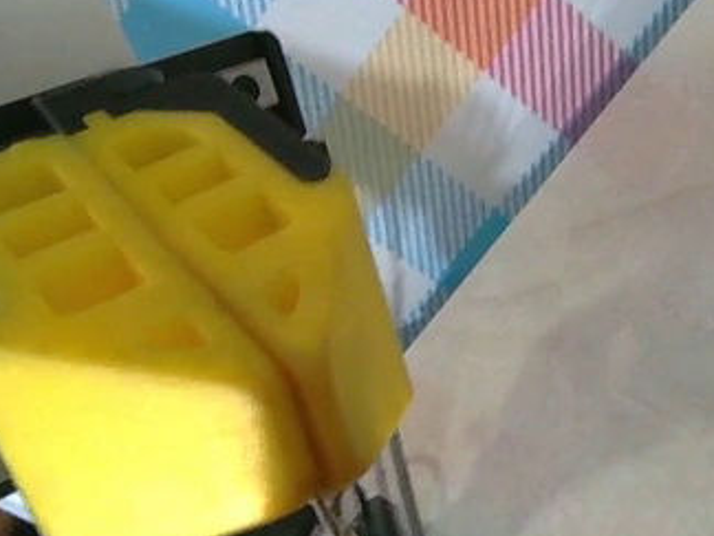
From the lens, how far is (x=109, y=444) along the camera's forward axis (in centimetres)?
8.9

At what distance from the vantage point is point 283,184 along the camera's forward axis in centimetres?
10.8

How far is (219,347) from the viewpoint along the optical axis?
8.5 centimetres

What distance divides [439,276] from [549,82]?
19.8cm

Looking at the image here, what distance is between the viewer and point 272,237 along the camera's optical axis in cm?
10.0

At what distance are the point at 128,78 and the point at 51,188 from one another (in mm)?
29

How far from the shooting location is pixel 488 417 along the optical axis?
0.566 m

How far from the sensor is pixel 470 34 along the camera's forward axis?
0.722 m

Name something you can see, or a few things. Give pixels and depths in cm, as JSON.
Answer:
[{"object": "table", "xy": [648, 398], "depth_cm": 44.5}]

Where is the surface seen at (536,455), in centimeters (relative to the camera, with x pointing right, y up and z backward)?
(10.5, -10.9, -49.9)

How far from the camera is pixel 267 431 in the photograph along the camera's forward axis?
82 millimetres

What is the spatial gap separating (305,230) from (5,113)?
0.064m

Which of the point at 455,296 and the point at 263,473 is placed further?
the point at 455,296

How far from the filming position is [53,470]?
0.093 meters

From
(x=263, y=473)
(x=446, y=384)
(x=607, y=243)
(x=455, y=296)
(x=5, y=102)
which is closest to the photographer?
(x=263, y=473)

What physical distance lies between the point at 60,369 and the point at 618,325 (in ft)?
1.494

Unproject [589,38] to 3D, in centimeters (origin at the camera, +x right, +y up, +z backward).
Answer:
(19.9, 19.5, -73.3)

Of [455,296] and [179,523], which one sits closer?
[179,523]
